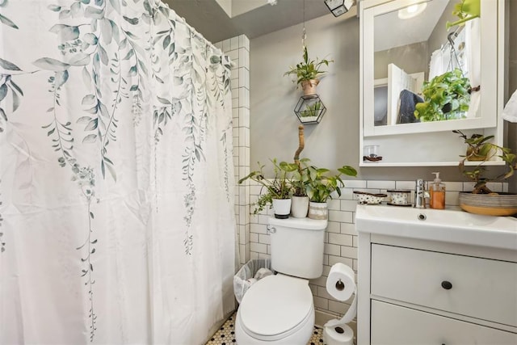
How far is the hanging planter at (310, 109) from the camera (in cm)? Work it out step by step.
Edges: (294, 109), (326, 109)
Actual size ~ 23.5 cm
Size in the image = 326 - 294 = 32 px
Focal length ~ 210 px
Distance from the camera = focal length * actual size / size in the image = 210 * 23.5 / 32 = 154.2 cm
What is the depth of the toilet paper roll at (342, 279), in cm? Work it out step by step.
Edges: (340, 262), (340, 301)
Actual size ~ 19.7 cm
Size in the image = 301 - 262 = 39 px
Distance from the camera = focal length * actual size / size in the image = 210 * 19.7 / 39 = 106.1 cm
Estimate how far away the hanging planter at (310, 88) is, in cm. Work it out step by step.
Edges: (301, 82), (318, 82)
Actual size ~ 12.3 cm
Size in the image = 318 - 301 = 17 px
Distance from the camera = focal length * actual size / size in the image = 210 * 12.3 / 17 = 151.9 cm
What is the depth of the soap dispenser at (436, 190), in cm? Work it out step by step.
Edges: (437, 172), (437, 209)
Actual size ~ 20.7 cm
Size in the image = 209 - 172 = 37 px
Distance from the camera = focal length * actual size / size in the image = 210 * 20.7 / 37 = 117.5 cm
